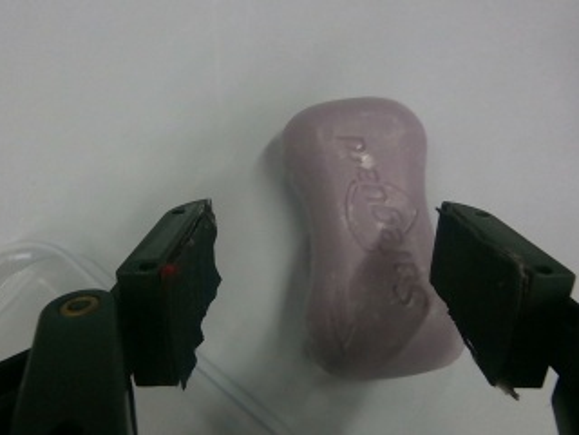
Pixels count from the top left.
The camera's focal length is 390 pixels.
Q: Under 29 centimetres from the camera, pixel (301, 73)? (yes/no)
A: Yes.
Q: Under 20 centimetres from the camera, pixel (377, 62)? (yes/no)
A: Yes.
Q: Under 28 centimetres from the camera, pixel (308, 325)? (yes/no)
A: Yes.
